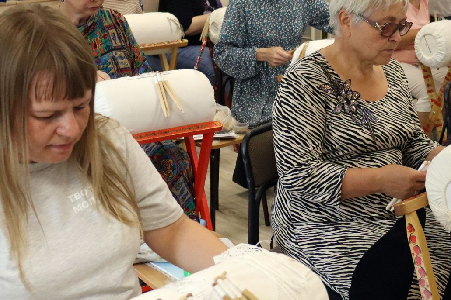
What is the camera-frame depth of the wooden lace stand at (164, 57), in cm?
448.0
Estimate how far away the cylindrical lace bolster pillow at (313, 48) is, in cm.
297.3
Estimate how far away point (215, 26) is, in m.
4.24
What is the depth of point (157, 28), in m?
4.31
